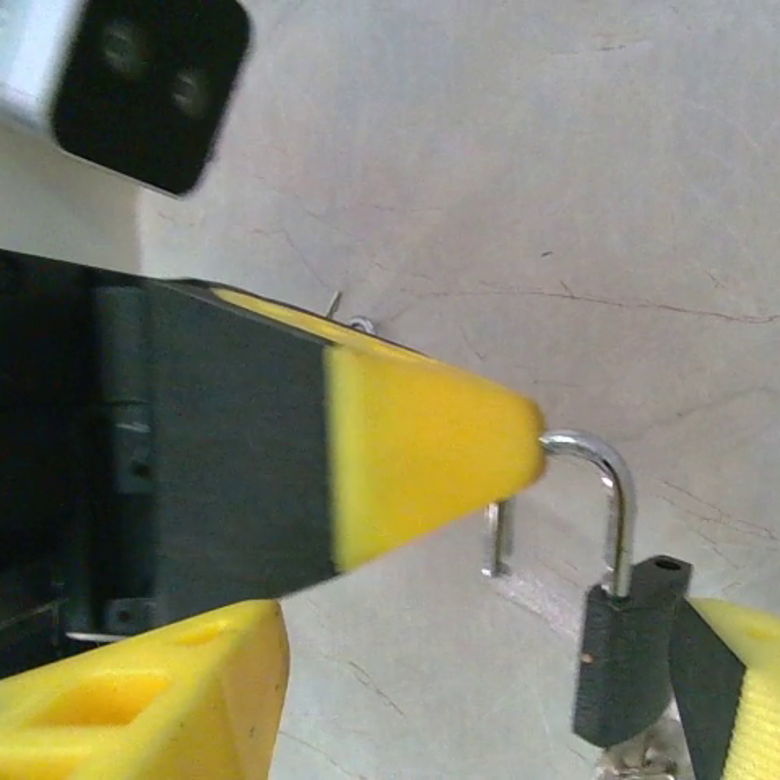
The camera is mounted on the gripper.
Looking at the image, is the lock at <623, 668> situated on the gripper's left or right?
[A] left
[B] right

[B] right

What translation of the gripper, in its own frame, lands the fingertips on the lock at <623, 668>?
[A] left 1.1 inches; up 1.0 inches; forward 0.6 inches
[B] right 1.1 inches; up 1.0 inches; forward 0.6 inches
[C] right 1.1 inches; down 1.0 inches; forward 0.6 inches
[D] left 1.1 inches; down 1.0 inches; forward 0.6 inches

[C] right 1.1 inches; down 1.0 inches; forward 0.6 inches

